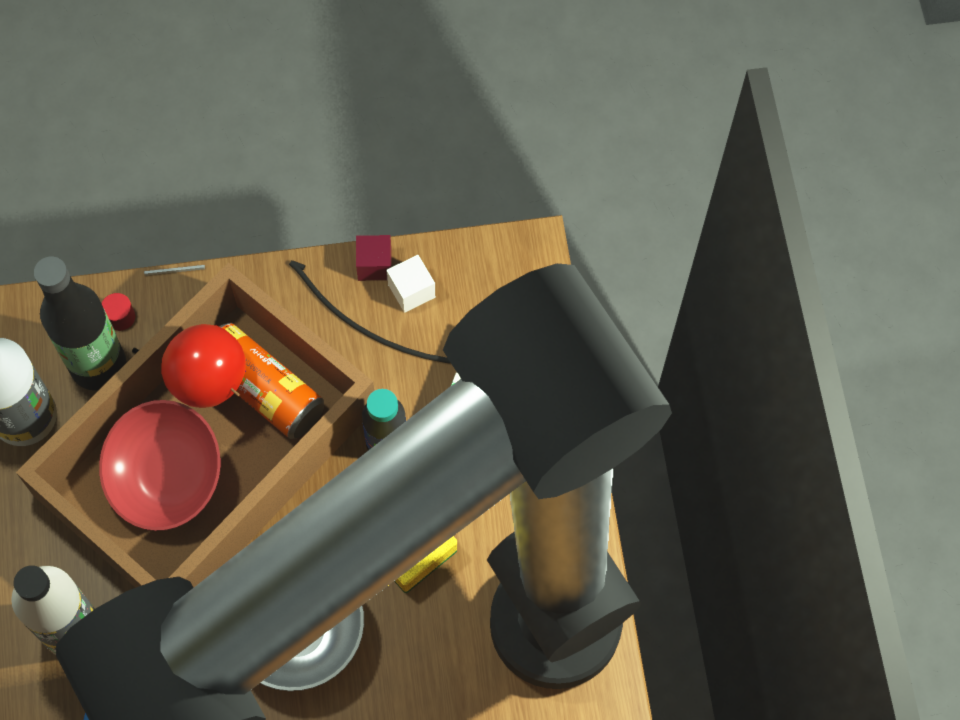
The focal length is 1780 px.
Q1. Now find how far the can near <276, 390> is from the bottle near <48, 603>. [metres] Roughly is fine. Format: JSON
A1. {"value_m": 0.3}

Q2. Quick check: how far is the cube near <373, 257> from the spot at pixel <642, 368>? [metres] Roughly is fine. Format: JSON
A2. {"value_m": 0.8}

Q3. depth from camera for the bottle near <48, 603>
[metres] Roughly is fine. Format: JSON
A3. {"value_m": 1.6}

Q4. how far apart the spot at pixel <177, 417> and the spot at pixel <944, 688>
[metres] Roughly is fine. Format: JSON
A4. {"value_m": 1.2}

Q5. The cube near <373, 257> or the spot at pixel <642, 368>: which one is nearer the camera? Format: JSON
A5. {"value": "spot at pixel <642, 368>"}

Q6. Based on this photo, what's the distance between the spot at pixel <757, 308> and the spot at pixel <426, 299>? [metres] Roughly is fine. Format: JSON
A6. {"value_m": 0.3}

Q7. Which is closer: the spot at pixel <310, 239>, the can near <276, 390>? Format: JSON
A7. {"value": "can near <276, 390>"}

